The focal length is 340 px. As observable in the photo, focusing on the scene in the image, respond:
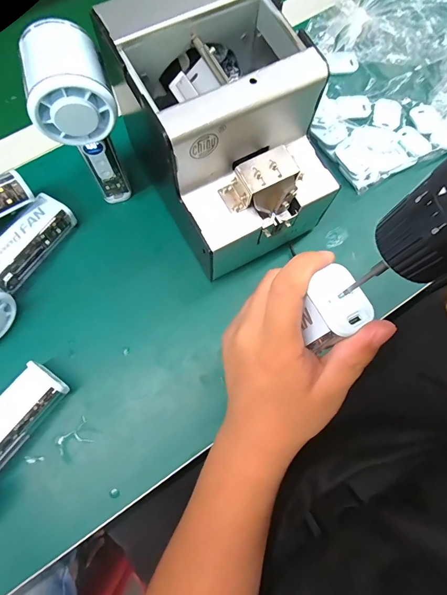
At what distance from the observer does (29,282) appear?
33.9cm

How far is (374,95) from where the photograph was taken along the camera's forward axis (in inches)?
15.74

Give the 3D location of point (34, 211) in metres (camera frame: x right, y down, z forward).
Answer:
(-0.178, -0.082, 0.325)

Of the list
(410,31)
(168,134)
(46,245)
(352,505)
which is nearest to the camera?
(168,134)

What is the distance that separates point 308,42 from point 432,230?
0.646 feet

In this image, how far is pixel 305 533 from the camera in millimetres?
269

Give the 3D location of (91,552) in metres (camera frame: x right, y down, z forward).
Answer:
(-0.277, 0.536, 0.721)

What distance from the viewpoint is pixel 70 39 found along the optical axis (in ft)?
0.79

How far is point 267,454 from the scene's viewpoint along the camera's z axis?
22.1 centimetres

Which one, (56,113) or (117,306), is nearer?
(56,113)

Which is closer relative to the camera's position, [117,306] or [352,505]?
[352,505]

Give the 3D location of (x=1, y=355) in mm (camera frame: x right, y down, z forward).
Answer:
(-206, 54, 320)

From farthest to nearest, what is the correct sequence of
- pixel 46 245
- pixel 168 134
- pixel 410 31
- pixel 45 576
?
pixel 45 576 > pixel 410 31 > pixel 46 245 > pixel 168 134

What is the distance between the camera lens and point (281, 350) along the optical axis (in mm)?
191

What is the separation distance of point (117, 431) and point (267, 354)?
0.601 ft

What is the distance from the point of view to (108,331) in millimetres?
331

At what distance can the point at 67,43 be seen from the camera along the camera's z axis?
24.1cm

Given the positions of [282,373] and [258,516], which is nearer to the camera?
[282,373]

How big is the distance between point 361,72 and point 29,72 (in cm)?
36.7

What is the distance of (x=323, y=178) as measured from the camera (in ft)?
0.95

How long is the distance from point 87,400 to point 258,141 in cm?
27.3

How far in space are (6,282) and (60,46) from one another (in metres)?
0.19

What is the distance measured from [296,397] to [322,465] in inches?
5.77
